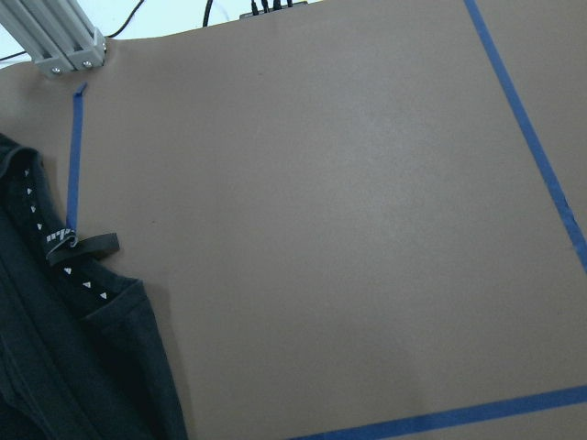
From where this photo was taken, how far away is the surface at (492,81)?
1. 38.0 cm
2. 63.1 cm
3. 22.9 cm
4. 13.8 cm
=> 1
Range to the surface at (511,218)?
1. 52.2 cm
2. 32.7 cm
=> 2
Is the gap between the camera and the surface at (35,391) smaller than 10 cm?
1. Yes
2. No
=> 2
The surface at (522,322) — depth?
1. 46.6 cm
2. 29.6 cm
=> 2
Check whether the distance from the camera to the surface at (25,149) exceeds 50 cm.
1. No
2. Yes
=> 1
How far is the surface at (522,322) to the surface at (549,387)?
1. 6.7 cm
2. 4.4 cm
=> 2
